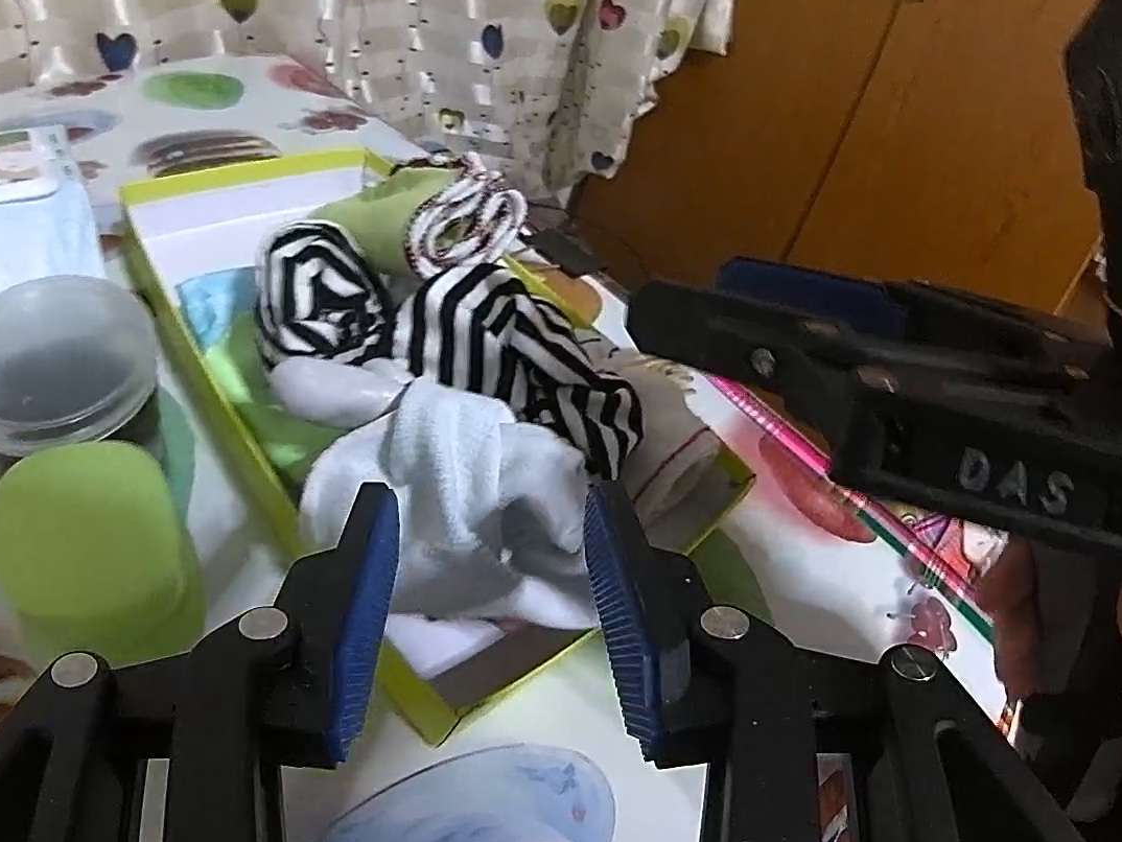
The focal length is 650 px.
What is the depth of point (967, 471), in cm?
7.7
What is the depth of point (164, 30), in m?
0.53
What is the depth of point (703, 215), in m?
0.98
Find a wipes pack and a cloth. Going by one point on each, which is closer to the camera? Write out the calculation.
Wipes pack: at (4, 215), depth ≈ 19.2 cm
Cloth: at (491, 493), depth ≈ 14.6 cm
Comparison: 14.6 < 19.2
Closer to the camera: cloth
